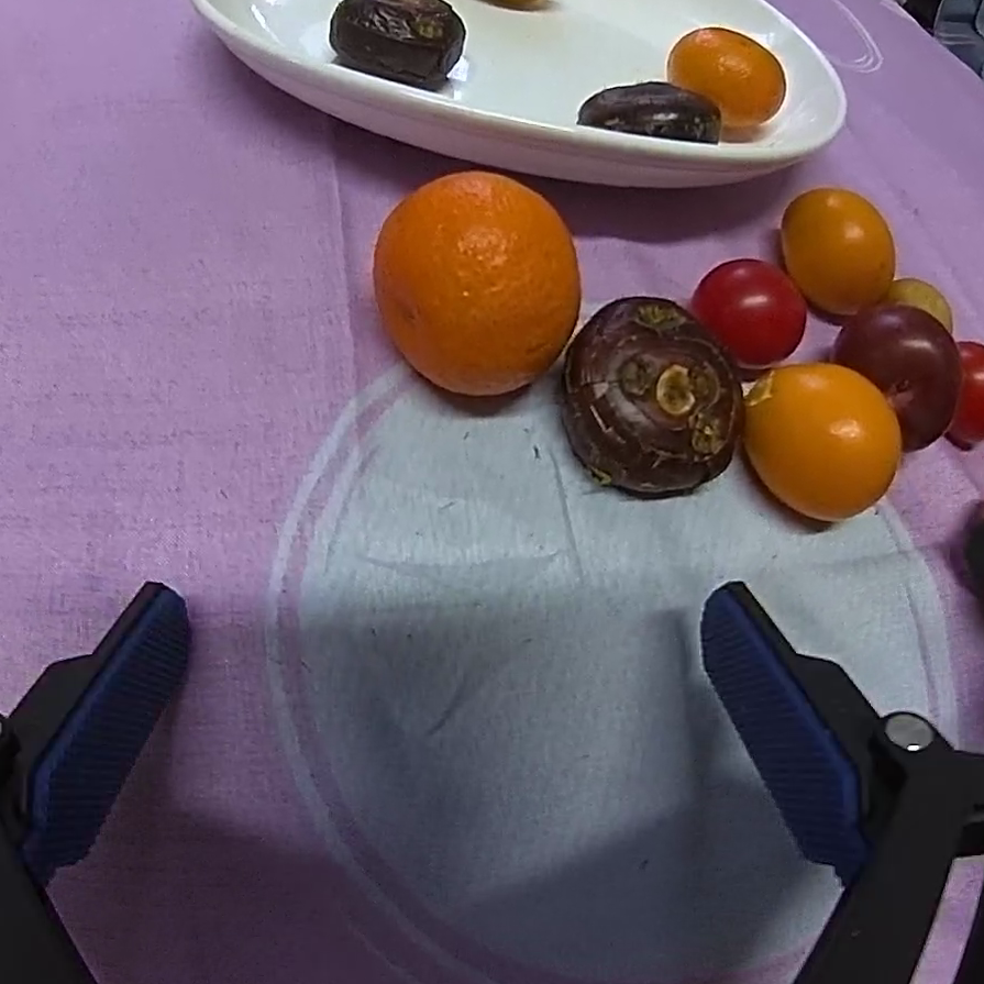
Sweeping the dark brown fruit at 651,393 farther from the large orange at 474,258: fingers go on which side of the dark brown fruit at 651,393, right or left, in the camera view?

left

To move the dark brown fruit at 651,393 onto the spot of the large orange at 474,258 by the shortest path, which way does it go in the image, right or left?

left

